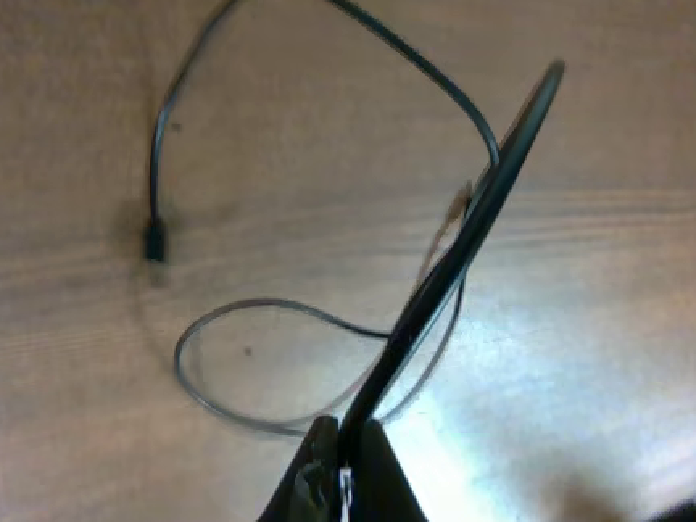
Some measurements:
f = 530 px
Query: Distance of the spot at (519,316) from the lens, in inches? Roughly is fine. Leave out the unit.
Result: 15
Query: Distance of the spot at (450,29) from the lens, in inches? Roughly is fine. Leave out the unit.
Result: 12
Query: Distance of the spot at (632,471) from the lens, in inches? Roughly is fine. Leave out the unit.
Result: 19
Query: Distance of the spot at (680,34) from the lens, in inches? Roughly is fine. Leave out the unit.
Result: 15
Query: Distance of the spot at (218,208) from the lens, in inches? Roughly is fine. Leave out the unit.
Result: 11
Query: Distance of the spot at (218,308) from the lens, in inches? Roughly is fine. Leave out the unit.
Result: 11
